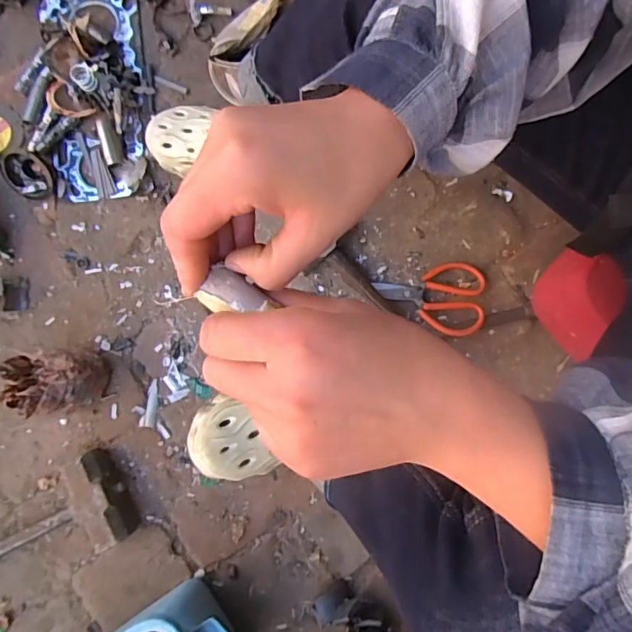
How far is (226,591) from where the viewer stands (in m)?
0.762

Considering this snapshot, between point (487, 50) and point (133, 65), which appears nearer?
point (487, 50)

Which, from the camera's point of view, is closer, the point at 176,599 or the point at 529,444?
the point at 529,444

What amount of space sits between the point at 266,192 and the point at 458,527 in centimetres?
23.0

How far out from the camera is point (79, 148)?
76.7 cm

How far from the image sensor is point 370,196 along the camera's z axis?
0.233m

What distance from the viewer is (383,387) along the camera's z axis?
0.715 ft

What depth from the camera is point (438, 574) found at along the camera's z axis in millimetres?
295

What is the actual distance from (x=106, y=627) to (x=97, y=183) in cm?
62.7

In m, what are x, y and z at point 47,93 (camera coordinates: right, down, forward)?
(-0.392, -0.334, 0.754)

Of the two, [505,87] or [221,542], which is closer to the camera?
[505,87]

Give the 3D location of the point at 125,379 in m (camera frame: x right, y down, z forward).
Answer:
(-0.271, 0.088, 0.772)

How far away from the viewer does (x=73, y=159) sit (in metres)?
0.770

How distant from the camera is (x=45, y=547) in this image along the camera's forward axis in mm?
777

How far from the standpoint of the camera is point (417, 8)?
234 millimetres

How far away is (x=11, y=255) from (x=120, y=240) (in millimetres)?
150

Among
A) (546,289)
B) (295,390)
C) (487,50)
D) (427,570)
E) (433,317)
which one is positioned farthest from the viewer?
(433,317)

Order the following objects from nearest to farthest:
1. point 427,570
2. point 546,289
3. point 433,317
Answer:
point 427,570 → point 546,289 → point 433,317

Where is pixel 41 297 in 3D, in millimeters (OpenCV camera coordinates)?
(-394, -32, 777)

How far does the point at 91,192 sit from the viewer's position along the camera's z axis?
77.2cm

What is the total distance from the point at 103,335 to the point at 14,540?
28.4cm

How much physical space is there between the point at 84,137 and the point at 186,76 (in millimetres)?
178

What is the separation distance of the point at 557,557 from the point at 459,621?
0.088 meters
